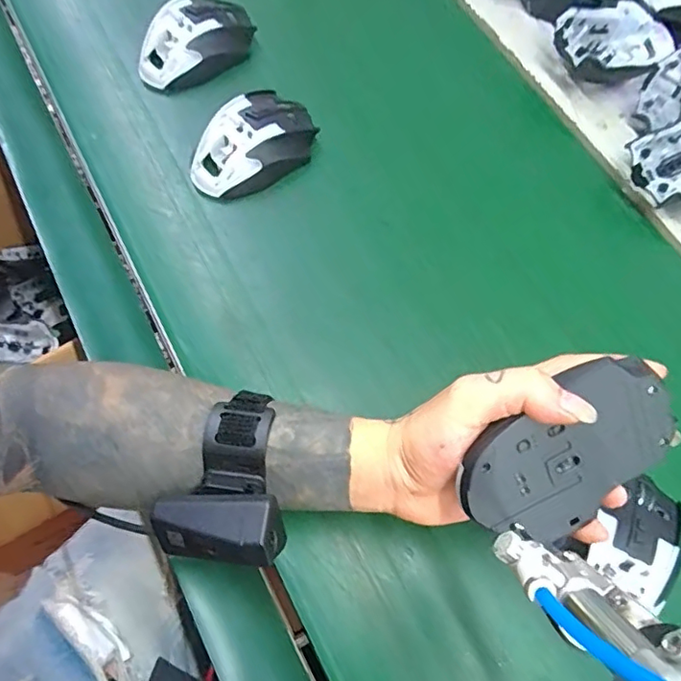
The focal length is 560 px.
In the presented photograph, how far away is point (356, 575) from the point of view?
0.35m

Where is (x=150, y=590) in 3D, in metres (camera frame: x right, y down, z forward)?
(-0.177, 0.232, 0.490)

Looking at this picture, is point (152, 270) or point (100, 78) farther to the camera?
point (100, 78)

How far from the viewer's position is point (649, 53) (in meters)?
0.58

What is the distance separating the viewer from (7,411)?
11.78 inches

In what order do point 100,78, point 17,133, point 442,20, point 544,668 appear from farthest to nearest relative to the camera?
point 442,20, point 100,78, point 17,133, point 544,668

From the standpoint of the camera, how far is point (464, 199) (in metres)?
0.93

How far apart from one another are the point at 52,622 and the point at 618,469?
0.45m

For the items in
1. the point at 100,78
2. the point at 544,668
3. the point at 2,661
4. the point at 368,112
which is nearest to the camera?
the point at 544,668

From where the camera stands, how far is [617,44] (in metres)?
0.57

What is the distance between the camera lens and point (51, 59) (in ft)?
1.89

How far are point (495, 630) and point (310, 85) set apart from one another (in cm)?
81.2

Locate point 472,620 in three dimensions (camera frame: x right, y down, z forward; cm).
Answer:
(8.5, 18.1, 34.8)

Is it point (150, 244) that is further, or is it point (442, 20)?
point (442, 20)

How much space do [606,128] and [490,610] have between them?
0.43 meters

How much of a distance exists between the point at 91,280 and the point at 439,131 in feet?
1.98

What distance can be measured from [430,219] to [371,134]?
16.3 cm

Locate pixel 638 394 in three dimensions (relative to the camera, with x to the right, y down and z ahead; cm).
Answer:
(14.4, 2.8, 28.1)

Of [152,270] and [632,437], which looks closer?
[632,437]

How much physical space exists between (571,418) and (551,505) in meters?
0.06

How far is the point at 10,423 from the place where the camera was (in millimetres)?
298

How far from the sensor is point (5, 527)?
0.60m

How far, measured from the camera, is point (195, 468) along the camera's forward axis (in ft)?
1.01
